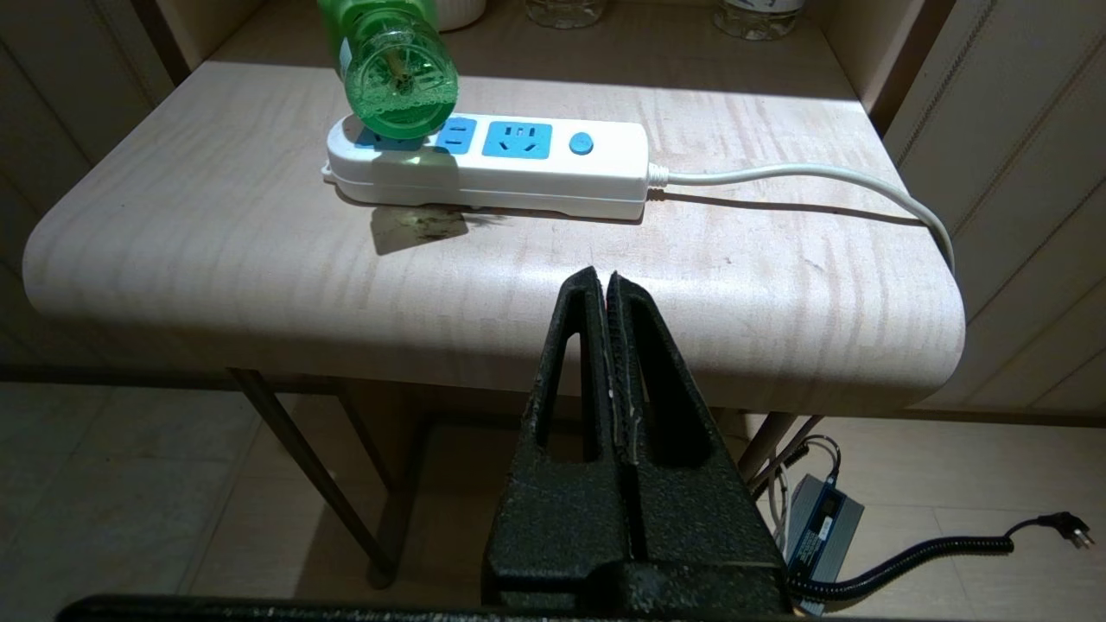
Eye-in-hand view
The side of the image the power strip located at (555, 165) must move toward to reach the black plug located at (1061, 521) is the right.
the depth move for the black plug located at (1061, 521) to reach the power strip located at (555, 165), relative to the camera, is closer
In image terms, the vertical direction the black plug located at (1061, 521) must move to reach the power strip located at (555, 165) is up.
